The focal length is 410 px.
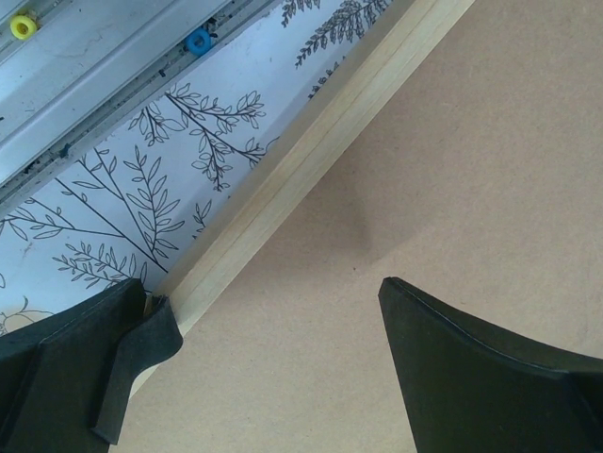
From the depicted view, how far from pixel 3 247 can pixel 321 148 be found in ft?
0.36

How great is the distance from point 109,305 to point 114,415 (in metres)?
0.03

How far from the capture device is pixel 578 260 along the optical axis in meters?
0.21

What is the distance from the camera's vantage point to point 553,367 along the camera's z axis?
6.7 cm

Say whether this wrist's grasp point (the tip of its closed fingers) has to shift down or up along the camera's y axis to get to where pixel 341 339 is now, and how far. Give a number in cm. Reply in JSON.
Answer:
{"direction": "down", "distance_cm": 3.1}

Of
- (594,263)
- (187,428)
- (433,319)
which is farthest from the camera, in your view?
(594,263)

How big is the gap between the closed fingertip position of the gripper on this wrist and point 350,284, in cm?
4.3

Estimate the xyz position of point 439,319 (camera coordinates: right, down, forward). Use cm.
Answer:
(3.4, 2.3, 10.2)

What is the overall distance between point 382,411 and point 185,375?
10.5 cm

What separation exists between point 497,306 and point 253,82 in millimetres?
161

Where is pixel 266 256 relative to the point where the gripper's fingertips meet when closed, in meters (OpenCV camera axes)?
(0.000, -0.009, 0.009)

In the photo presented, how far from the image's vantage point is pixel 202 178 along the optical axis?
0.452 ft

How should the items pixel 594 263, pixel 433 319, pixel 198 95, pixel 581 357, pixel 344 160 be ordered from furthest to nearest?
pixel 594 263 > pixel 344 160 > pixel 198 95 > pixel 433 319 > pixel 581 357

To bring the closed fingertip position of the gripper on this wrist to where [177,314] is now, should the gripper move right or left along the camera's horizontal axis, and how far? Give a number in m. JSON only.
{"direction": "left", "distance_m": 0.031}

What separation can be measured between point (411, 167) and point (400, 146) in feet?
0.03

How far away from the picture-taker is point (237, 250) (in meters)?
0.14

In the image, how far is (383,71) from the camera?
132 millimetres

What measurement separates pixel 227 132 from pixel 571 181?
15.9 cm

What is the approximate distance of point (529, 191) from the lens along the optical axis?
0.19 m

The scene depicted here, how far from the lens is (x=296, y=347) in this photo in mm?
180

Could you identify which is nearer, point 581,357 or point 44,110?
point 581,357

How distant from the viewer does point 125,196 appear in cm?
13.2

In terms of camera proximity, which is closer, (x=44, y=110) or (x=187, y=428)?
(x=44, y=110)

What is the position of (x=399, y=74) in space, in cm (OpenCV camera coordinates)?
(3.2, -4.9, 13.4)

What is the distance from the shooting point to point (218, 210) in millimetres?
144

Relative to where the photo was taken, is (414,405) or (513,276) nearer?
(414,405)

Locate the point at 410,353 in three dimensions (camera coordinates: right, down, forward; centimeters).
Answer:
(3.2, 3.8, 12.2)
